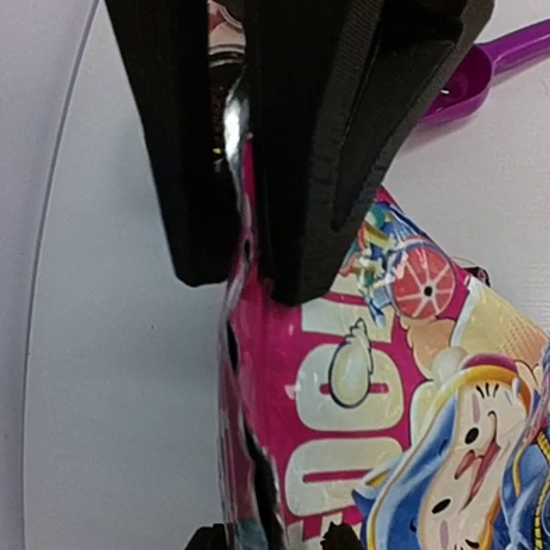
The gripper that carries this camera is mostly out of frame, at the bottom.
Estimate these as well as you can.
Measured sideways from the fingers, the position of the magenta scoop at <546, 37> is 22.0 cm to the right.
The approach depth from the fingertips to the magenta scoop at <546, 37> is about 30.2 cm.
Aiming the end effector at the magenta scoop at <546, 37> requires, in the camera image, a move up.
